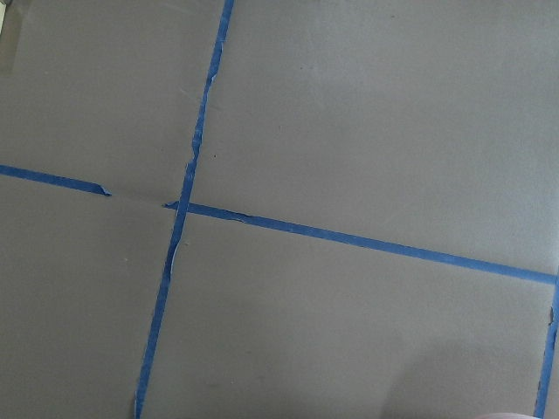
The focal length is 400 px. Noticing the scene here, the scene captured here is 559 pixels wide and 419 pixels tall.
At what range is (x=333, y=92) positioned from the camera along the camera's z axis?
0.425 meters

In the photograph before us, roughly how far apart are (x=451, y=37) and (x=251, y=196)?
27.2cm

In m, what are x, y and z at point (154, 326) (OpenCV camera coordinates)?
(-0.127, 0.120, 0.407)

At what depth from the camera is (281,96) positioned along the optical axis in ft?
1.388

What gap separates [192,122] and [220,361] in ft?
0.807

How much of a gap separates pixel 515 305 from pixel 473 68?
0.828 ft

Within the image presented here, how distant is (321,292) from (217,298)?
106 millimetres

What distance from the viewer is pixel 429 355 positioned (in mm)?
412

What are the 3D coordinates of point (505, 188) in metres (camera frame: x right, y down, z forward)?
(0.236, -0.021, 0.423)

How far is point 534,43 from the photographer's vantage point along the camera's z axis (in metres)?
0.433

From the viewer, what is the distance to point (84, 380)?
40.2cm

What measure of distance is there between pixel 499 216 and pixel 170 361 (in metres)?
0.369

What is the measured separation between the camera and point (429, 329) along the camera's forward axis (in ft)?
1.356

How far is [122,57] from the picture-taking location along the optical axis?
0.421m

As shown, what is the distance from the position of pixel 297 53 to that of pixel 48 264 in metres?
0.335

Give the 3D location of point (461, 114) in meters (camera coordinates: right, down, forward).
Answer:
(0.191, -0.099, 0.427)

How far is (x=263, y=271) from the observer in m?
0.413

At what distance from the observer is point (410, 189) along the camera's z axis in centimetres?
42.1
